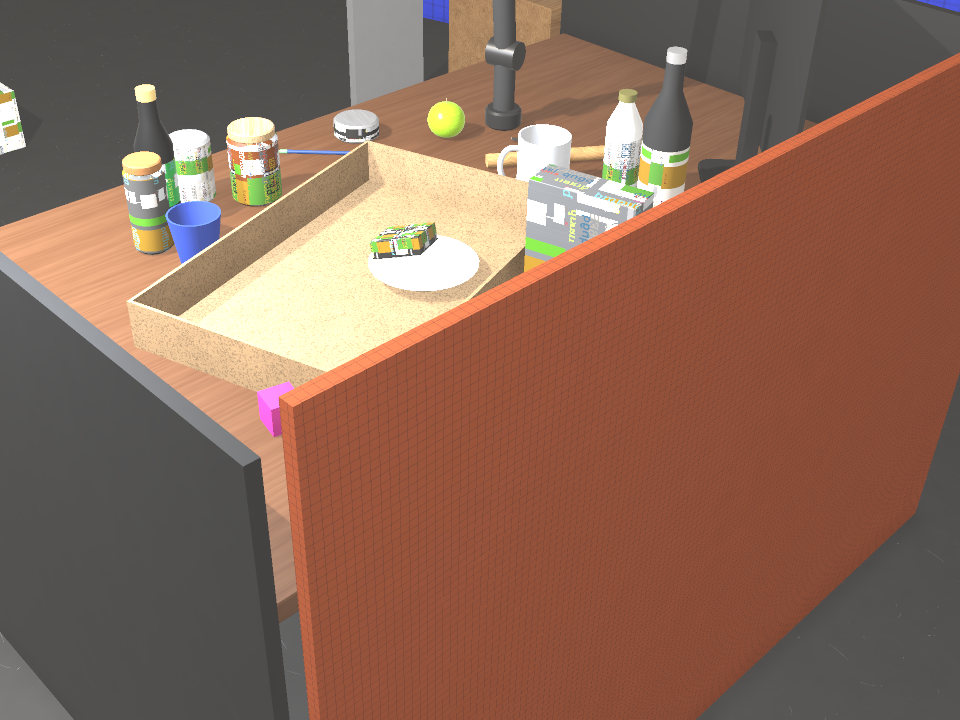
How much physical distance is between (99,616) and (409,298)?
2.089ft

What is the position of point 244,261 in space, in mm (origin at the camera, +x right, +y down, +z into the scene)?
(-361, -151, 1806)

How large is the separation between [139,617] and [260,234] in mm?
610

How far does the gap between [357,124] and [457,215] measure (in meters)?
0.345

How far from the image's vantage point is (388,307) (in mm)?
1732

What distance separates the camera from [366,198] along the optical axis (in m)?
2.011

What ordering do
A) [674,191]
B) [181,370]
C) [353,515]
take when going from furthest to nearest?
[674,191], [181,370], [353,515]

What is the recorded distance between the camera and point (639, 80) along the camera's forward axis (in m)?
2.479

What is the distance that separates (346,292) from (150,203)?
0.332 meters

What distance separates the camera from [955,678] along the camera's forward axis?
218.0cm

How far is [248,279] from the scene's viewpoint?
5.866 ft

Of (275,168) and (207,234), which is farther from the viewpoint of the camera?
(275,168)

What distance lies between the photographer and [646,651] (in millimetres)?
1787

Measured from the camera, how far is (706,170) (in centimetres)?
211.3

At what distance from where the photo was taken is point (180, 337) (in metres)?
1.581

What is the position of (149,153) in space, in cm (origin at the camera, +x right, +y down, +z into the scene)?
(-50.4, -31.5, 179.6)

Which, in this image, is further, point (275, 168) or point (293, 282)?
point (275, 168)

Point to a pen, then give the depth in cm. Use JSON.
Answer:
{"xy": [314, 152], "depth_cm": 215.0}
